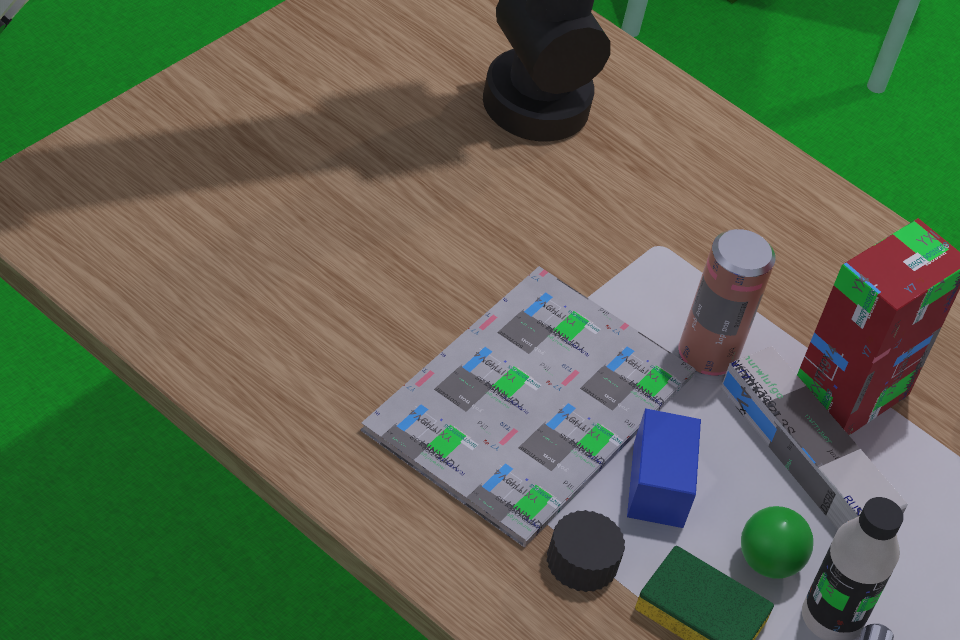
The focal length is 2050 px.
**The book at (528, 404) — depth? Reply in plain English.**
The book at (528, 404) has a depth from the camera of 170 cm.

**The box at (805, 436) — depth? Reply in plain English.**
The box at (805, 436) has a depth from the camera of 168 cm.

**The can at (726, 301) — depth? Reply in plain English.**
The can at (726, 301) has a depth from the camera of 169 cm.

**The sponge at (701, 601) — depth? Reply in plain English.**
The sponge at (701, 601) has a depth from the camera of 157 cm.

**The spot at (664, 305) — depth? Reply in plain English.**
The spot at (664, 305) has a depth from the camera of 181 cm.

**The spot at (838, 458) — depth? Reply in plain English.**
The spot at (838, 458) has a depth from the camera of 167 cm.

